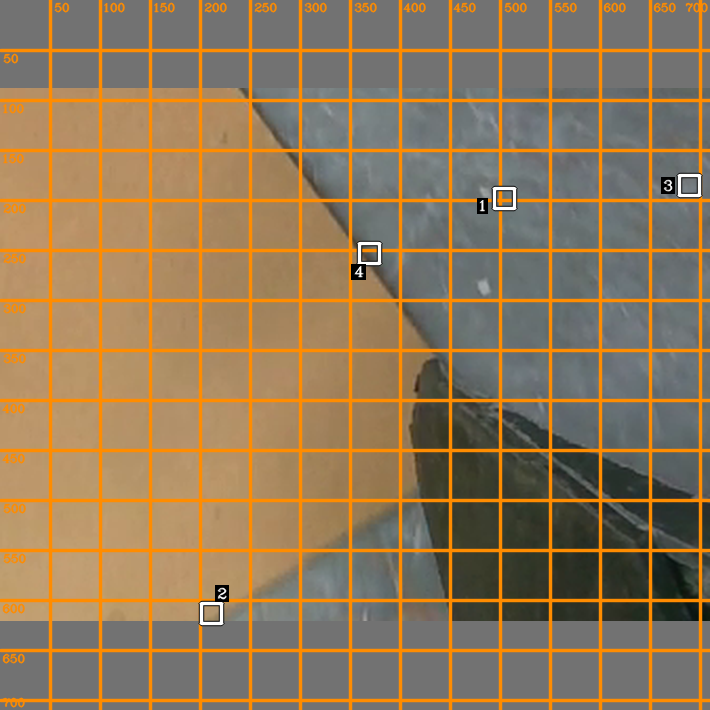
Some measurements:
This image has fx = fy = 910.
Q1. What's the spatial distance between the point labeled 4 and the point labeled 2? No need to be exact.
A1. 0.11 m

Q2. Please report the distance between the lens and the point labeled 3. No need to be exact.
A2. 0.25 m

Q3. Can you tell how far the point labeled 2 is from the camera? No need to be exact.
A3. 0.25 m

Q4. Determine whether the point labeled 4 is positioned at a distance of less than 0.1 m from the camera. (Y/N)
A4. N

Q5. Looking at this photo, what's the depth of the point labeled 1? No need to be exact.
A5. 0.26 m

